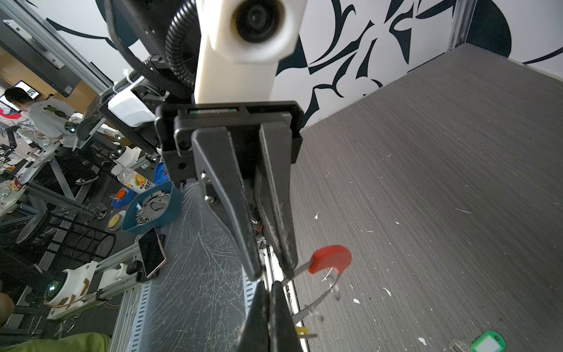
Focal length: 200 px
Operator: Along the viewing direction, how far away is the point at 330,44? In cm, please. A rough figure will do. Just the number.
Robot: 60
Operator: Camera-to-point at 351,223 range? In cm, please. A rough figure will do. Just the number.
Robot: 47
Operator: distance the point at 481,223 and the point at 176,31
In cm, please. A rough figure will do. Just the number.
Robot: 54
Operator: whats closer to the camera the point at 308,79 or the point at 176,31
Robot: point at 176,31
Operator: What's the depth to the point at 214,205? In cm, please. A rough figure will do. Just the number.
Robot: 14
